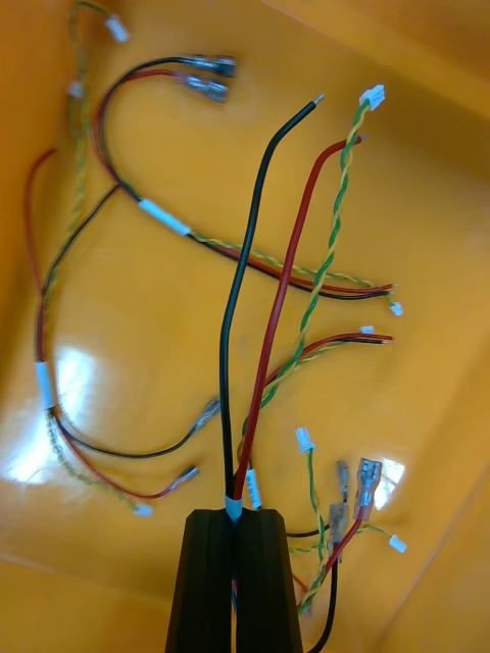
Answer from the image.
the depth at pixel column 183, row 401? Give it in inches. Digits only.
8.0
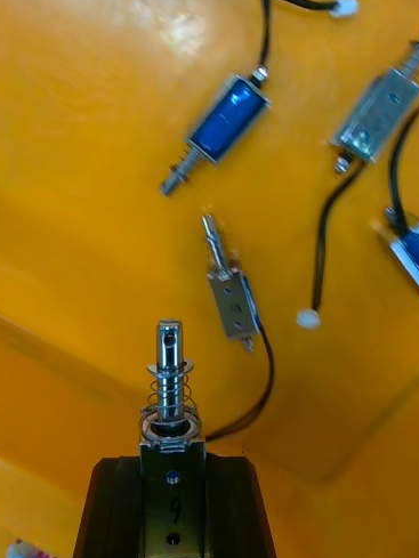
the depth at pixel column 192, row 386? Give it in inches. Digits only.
8.4
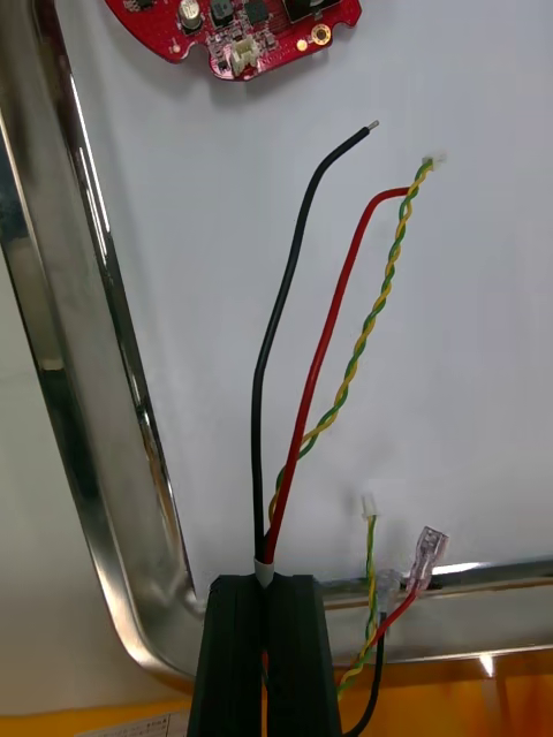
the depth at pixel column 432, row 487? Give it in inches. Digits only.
7.0
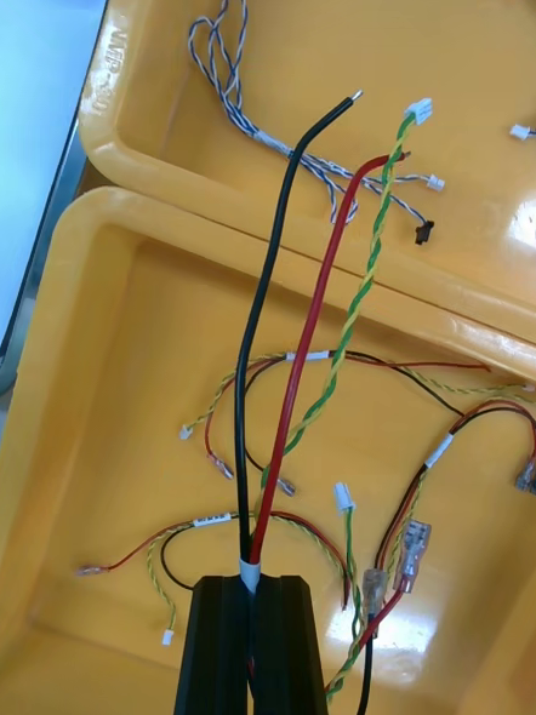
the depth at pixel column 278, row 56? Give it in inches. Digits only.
9.6
